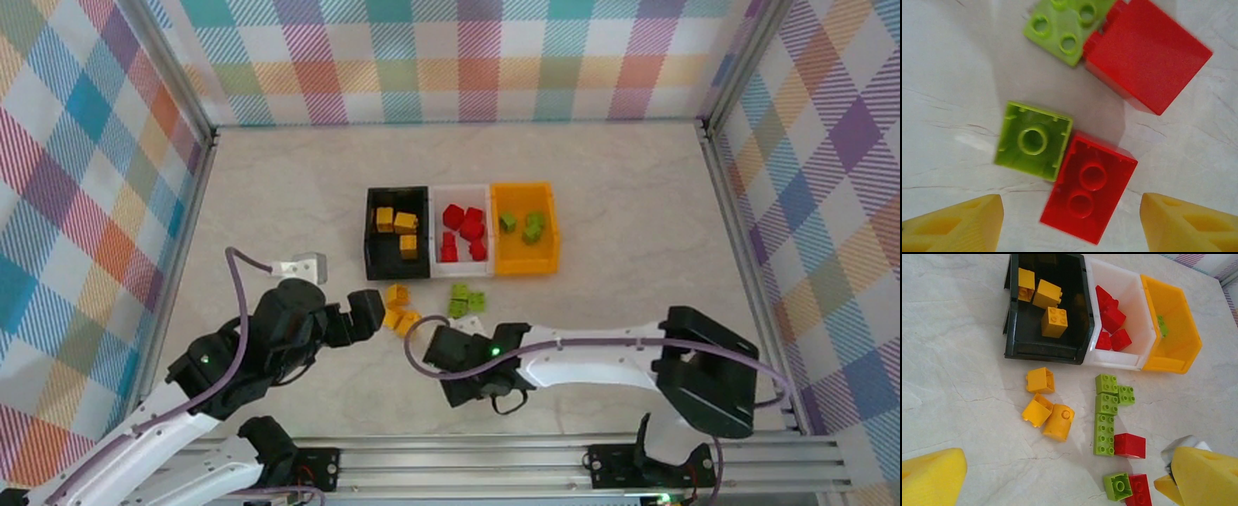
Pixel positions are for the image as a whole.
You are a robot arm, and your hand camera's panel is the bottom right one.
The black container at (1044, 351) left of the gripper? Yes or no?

Yes.

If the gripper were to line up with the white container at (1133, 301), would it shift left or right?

Right.

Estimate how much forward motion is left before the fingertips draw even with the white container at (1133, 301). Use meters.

About 0.349 meters.

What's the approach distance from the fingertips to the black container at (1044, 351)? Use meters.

About 0.220 meters.

